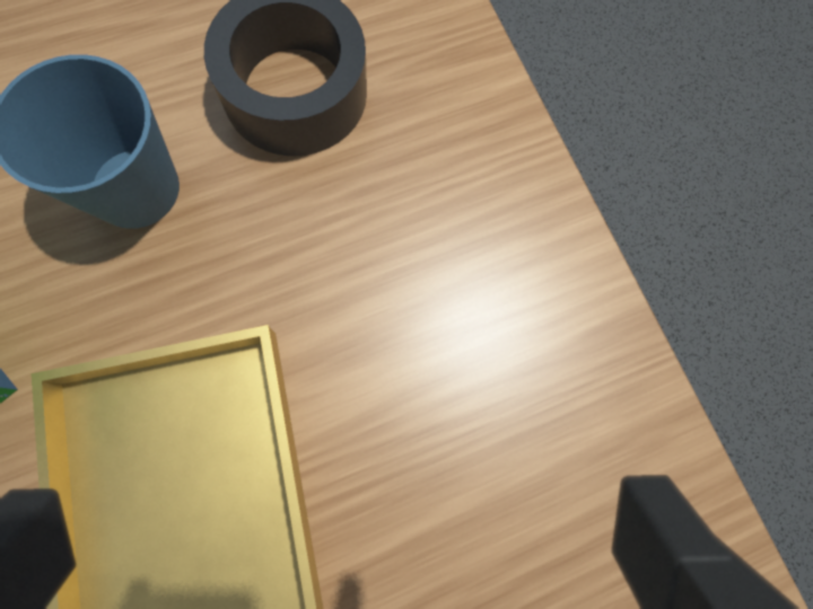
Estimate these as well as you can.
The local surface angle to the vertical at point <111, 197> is 9 deg.
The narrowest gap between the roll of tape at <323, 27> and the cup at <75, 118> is 4.5 centimeters.
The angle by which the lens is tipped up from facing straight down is 14 deg.
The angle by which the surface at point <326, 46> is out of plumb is 0 deg.
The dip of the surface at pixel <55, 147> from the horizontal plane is 81 deg.
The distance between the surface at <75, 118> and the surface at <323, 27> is 18.0 centimeters.
